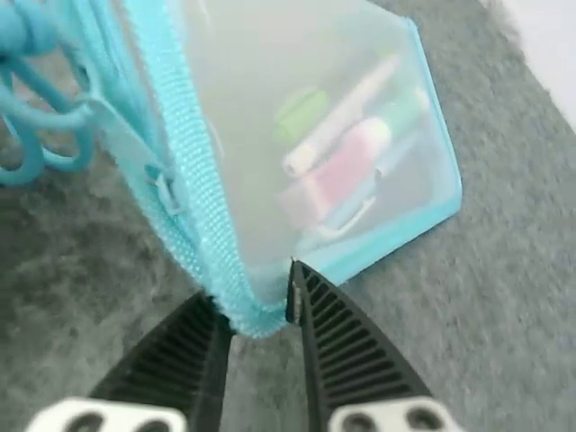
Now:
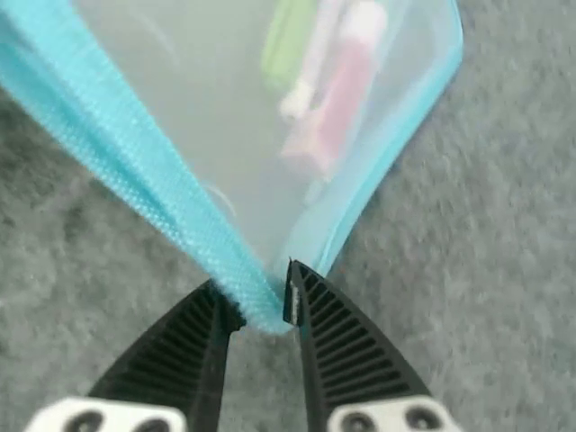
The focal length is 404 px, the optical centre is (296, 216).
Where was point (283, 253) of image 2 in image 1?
hidden
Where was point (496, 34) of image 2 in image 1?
[494, 165]
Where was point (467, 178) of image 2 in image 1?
[478, 294]
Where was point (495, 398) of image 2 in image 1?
out of view
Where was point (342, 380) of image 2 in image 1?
on the gripper
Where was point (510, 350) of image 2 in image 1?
out of view
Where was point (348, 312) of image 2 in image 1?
on the gripper
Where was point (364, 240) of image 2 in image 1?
hidden
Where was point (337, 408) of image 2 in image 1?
on the gripper
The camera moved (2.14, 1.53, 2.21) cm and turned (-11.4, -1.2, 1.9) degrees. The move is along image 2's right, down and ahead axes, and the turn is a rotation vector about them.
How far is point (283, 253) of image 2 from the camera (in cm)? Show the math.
In image 1: hidden, so can't triangulate
Depth by eye ≈ 17.2 cm
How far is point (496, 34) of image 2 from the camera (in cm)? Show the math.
In image 1: (494, 165)
Lens distortion: small
With the camera's turn undone = (494, 165) rotated by (11.4, 1.2, -1.9) degrees = (511, 72)
Parallax in y = 72 - 34 = 38 px
Pixels from centre = 72 - 216 = -144 px
Depth = (focal length × move down - pixels from centre × move ahead) / parallax = (404 × 1.53 - (-144) × 2.21) / 38 = (618.12 - (-318.24)) / 38 = 936.36 / 38 = 24.6 cm
